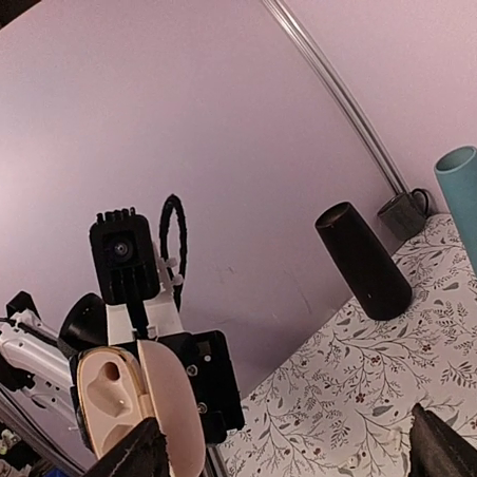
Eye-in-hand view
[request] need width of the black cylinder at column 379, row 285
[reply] 8.4 centimeters
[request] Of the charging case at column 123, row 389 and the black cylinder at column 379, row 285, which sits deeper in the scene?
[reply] the black cylinder
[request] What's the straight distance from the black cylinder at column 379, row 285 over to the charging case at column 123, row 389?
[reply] 53.3 centimeters
